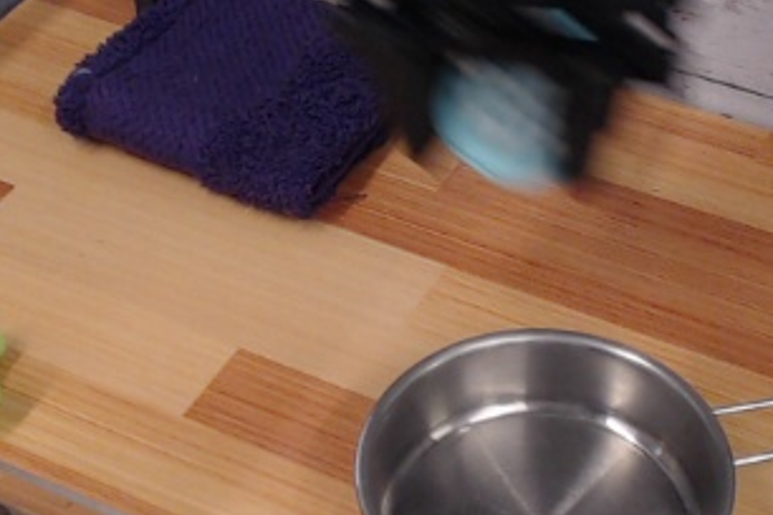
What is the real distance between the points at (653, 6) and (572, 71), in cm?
2.8
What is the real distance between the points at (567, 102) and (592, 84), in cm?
1.1
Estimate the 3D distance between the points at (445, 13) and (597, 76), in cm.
4.9
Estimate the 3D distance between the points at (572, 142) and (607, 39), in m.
0.034
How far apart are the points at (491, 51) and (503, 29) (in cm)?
0.8
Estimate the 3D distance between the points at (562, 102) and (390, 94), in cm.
5.1
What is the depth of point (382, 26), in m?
0.415
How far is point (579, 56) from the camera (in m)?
0.403
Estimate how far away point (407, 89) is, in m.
0.429
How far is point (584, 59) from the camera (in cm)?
40.2
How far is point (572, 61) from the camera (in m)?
0.407
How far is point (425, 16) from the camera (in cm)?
42.1
